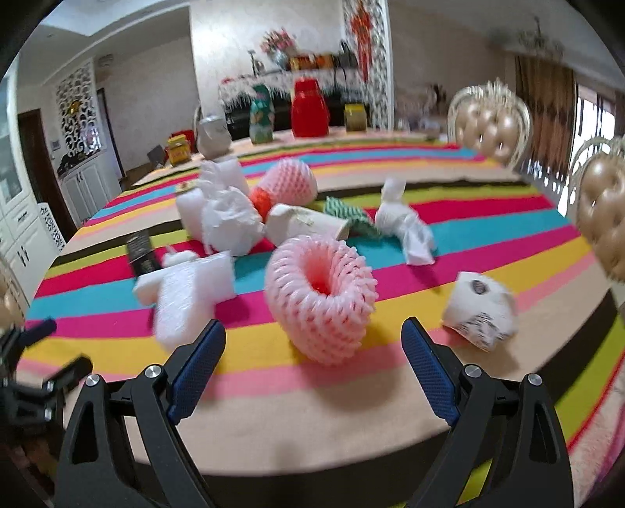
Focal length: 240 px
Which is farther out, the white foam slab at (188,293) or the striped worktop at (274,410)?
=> the white foam slab
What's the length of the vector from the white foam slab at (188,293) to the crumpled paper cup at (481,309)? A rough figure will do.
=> roughly 22 centimeters
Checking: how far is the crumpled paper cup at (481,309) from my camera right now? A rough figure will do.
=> roughly 14 centimeters
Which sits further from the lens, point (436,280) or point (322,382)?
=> point (436,280)
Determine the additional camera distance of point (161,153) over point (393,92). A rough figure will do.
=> roughly 109 centimeters
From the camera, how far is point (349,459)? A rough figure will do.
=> roughly 11 centimeters
